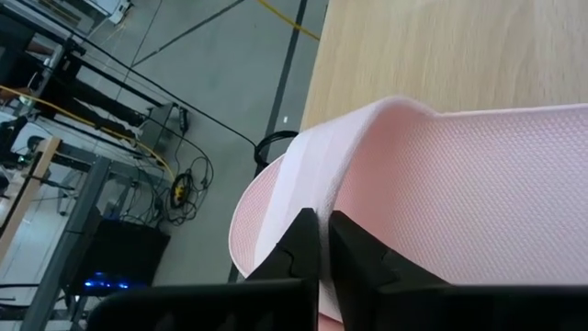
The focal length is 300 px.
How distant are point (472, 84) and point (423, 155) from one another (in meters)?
0.053

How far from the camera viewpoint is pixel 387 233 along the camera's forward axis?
0.466 feet

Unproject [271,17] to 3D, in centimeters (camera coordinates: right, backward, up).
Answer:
(-19.8, -236.1, 120.7)

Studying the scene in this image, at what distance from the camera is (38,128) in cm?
211.1

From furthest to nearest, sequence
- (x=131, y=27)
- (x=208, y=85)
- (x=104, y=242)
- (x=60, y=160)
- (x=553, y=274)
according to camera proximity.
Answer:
(x=131, y=27) → (x=208, y=85) → (x=60, y=160) → (x=104, y=242) → (x=553, y=274)

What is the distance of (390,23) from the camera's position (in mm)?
213

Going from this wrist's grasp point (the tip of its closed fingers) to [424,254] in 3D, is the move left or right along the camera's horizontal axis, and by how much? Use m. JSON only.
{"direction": "right", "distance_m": 0.049}

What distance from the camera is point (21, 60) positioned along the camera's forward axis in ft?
6.311

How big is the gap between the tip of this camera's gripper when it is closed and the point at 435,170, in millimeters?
69

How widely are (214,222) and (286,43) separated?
1314 millimetres

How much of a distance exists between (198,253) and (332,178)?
1924 millimetres

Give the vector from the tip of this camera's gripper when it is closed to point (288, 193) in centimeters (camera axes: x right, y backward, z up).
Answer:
(-1.3, -1.8, 0.8)

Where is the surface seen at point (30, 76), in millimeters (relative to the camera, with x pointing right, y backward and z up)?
(-1762, -1952, 607)

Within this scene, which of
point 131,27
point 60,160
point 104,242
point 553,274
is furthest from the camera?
point 131,27

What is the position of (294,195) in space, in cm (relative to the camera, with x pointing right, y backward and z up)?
(-0.1, -12.3, -1.1)

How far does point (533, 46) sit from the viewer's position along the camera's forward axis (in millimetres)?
146

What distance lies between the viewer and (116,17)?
16.359 ft

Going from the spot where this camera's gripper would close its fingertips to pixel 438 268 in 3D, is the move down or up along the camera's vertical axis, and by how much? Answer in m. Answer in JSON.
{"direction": "down", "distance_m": 0.026}

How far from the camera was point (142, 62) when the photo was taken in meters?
4.075

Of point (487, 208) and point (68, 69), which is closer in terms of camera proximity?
point (487, 208)

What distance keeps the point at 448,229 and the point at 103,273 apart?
223.5 cm

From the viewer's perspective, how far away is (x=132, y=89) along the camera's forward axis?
2608mm

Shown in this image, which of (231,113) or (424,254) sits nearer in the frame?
(424,254)

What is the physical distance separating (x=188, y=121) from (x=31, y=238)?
1.498 metres

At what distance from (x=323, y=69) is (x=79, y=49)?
2.596 metres

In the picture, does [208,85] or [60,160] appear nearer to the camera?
[60,160]

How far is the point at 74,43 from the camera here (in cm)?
209.6
